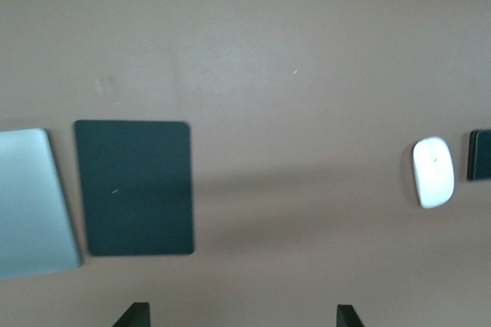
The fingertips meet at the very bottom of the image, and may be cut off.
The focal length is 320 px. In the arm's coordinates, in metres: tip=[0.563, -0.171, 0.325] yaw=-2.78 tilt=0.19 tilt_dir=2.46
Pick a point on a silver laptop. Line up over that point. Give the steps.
Silver laptop: pixel (37, 236)
Spot straight below the gripper: (236, 179)
Gap right in the picture ≈ -0.295 m
Gap up in the picture ≈ -0.069 m
Picture right, in the arm's axes = (cos(yaw), sin(yaw)) = (cos(-2.78), sin(-2.78)) = (-0.935, -0.354)
Picture up, in the arm's axes = (-sin(yaw), cos(yaw)) = (0.354, -0.935)
Move = gap right × picture right + gap up × picture up = -0.295 × (-0.935, -0.354) + (-0.069) × (0.354, -0.935) = (0.251, 0.169) m
New position = tip + move = (0.563, -0.171) + (0.251, 0.169) = (0.814, -0.002) m
Distance to move = √(0.251² + 0.169²) = 0.303 m
Lined up before moving (within 0.02 m)? 0.303 ≥ 0.02, so no
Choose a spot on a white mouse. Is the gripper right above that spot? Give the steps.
White mouse: pixel (430, 155)
Spot straight below the gripper: (236, 179)
Gap right in the picture ≈ 0.305 m
Gap up in the picture ≈ 0.029 m
Picture right, in the arm's axes = (cos(yaw), sin(yaw)) = (cos(-2.78), sin(-2.78)) = (-0.935, -0.354)
Picture up, in the arm's axes = (-sin(yaw), cos(yaw)) = (0.354, -0.935)
Move = gap right × picture right + gap up × picture up = 0.305 × (-0.935, -0.354) + 0.029 × (0.354, -0.935) = (-0.275, -0.135) m
New position = tip + move = (0.563, -0.171) + (-0.275, -0.135) = (0.288, -0.306) m
Distance to move = √((-0.275)² + (-0.135)²) = 0.306 m
Lined up (within 0.02 m)? 0.306 ≥ 0.02, so no
